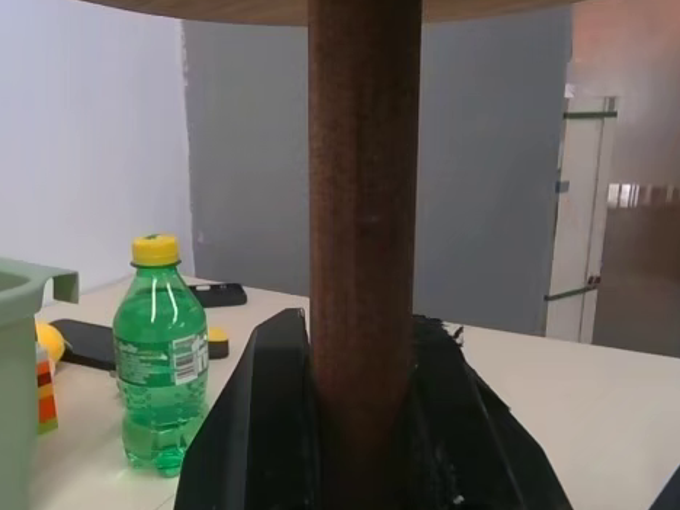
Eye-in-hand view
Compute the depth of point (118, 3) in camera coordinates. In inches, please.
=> 4.3 in
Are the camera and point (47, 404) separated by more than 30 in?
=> nope
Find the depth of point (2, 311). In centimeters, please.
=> 26.6 cm
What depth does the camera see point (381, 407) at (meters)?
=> 0.067 m
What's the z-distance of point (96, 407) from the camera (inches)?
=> 17.5 in
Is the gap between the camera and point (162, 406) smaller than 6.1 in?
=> nope
